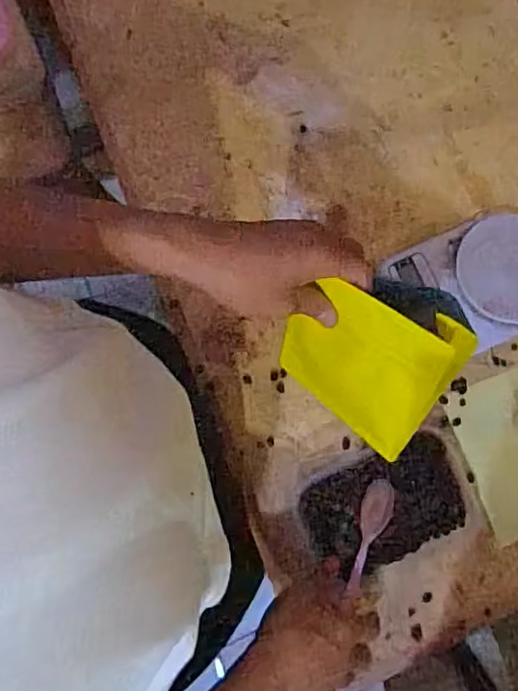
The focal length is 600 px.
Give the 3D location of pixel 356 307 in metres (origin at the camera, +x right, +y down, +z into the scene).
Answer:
(0.072, -0.028, 0.435)

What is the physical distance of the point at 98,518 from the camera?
0.309m

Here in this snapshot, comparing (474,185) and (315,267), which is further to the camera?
(474,185)

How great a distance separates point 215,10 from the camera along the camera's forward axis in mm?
770

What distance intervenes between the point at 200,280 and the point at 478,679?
1.544ft

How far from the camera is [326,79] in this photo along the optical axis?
71.8 cm

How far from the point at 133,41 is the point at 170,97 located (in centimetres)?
10.4

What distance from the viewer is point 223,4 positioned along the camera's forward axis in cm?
76.8

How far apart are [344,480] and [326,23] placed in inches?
22.47

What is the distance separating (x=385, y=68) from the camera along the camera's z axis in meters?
0.717

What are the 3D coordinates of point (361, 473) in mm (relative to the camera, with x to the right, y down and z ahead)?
(108, 131, 637)

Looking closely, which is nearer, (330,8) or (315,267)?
(315,267)

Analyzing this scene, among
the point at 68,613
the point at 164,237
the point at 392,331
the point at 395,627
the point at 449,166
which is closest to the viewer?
the point at 68,613

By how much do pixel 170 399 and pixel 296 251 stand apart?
123 mm

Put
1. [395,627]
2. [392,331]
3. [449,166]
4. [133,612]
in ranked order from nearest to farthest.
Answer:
[133,612]
[392,331]
[395,627]
[449,166]

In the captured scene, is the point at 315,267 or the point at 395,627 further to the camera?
the point at 395,627

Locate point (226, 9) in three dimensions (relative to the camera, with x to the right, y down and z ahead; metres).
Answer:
(-0.045, -0.448, 0.765)

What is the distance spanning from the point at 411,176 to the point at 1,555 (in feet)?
1.966

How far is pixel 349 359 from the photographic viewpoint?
0.479 metres

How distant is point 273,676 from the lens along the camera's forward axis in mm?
487

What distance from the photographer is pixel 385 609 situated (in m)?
0.637

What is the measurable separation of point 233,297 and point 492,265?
1.186ft

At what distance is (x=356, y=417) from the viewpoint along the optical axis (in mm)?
507
